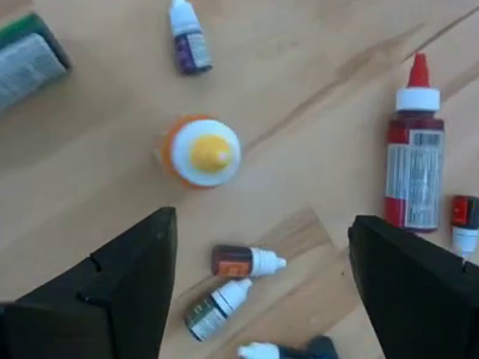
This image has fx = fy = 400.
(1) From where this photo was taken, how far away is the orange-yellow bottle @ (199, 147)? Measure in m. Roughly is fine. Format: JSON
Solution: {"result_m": 0.15}
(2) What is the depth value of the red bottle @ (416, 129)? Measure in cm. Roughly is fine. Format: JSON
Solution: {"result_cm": 25}
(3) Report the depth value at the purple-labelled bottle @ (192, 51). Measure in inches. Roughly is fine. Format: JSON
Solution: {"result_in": 9}
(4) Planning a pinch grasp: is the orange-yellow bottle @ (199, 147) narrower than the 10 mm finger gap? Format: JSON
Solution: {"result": false}
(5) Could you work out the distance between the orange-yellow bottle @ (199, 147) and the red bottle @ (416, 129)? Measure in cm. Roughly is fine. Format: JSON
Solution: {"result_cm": 17}
